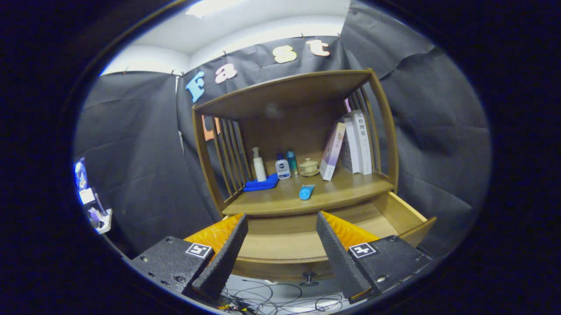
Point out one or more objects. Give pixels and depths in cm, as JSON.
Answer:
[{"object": "blue tube", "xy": [307, 191], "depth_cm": 42.9}, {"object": "blue cloth", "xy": [261, 183], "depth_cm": 61.4}, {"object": "small white bottle", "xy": [282, 168], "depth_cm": 67.1}, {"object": "white pump bottle", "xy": [258, 165], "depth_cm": 68.2}, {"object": "saucer", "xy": [310, 174], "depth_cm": 62.4}, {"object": "countertop", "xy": [350, 187], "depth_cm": 42.1}]

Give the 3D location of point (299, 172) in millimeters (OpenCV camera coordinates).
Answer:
(74, 77, 708)

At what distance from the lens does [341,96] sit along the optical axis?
1.752 feet

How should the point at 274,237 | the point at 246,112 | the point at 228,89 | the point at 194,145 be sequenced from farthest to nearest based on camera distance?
the point at 194,145 > the point at 228,89 > the point at 246,112 > the point at 274,237

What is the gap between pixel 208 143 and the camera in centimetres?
103.5

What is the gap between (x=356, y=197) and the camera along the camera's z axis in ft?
1.16

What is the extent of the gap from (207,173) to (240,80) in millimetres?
829

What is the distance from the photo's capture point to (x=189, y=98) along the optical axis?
0.95 m

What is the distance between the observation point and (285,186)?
0.59 metres

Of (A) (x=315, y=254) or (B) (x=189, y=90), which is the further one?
(B) (x=189, y=90)

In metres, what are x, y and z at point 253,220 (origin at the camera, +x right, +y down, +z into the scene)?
(-0.117, 0.270, 0.484)

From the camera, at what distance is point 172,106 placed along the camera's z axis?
895 mm

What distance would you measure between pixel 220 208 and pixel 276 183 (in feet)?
0.97

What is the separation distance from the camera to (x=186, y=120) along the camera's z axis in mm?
969

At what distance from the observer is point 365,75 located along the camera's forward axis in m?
0.29

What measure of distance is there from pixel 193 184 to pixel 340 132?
126.5cm

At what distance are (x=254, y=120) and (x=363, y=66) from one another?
0.95m

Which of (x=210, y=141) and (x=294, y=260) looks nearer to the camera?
(x=294, y=260)
